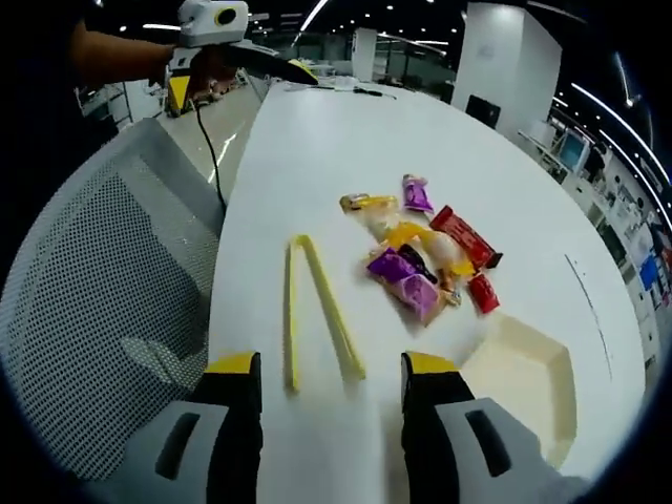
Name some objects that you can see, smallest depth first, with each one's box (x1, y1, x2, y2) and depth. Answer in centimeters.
purple candy: [396, 274, 439, 320], 17.1 cm
yellow tongs: [286, 235, 365, 392], 17.7 cm
red candy bar: [468, 274, 500, 315], 18.3 cm
purple candy: [368, 248, 418, 285], 18.7 cm
yellow wrapped snack: [419, 230, 476, 277], 20.3 cm
red candy bar: [429, 206, 503, 271], 20.3 cm
yellow wrapped snack: [385, 222, 430, 250], 21.9 cm
yellow wrapped snack: [339, 193, 398, 213], 25.7 cm
purple candy: [403, 175, 434, 213], 26.2 cm
computer monitor: [465, 96, 501, 129], 167.9 cm

